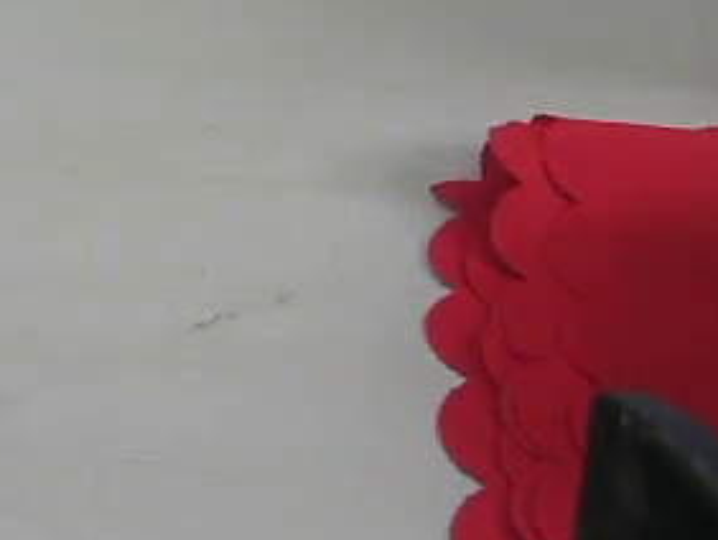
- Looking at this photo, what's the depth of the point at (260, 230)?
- approx. 38.2 cm
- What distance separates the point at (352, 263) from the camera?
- approx. 37.4 cm
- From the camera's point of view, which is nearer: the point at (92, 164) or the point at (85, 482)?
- the point at (85, 482)
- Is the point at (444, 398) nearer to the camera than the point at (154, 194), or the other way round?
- the point at (444, 398)
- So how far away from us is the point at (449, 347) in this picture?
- approx. 34.8 cm
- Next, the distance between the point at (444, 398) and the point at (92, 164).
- approx. 14.0 cm
